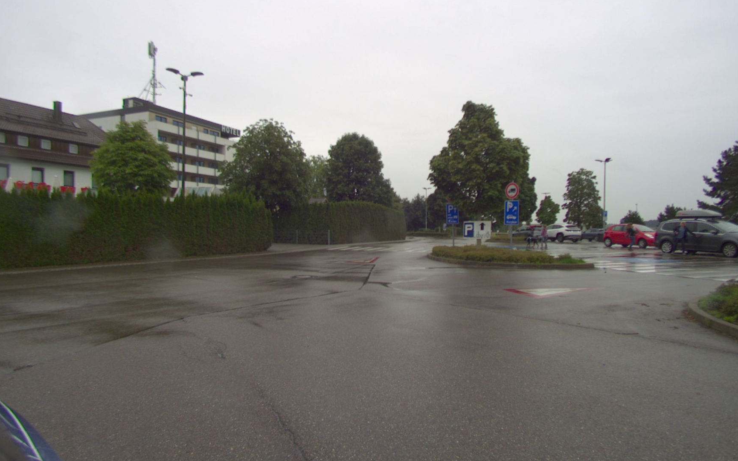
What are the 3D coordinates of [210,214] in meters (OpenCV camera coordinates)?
(-7.92, -0.76, 21.06)

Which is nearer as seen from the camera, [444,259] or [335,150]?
[444,259]

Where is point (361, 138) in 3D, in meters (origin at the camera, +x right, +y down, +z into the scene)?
(-0.76, -9.79, 46.32)

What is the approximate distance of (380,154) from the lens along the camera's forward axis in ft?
153

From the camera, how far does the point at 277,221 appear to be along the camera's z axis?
30567mm

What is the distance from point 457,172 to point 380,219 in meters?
20.5

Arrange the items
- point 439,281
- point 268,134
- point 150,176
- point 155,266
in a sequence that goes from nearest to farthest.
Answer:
point 439,281 → point 155,266 → point 150,176 → point 268,134

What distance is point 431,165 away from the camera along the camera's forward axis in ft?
59.0

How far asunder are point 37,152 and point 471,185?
38584mm

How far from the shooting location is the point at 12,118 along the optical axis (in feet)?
122

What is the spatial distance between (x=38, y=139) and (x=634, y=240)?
155 ft

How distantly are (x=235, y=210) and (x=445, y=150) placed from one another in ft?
36.7

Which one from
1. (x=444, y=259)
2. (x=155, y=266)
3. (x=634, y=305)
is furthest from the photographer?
(x=155, y=266)

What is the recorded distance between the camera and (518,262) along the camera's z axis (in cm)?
1531

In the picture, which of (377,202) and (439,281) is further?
(377,202)

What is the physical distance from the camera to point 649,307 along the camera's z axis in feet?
24.5

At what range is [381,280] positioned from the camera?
12.0m

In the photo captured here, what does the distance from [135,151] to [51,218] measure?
19.3 ft

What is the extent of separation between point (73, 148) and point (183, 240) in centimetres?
2849

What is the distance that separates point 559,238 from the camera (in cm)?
3904

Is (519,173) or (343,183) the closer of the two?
(519,173)

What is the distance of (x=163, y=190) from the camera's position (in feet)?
70.4

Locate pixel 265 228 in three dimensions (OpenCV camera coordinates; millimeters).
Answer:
(-5711, -120, 23493)
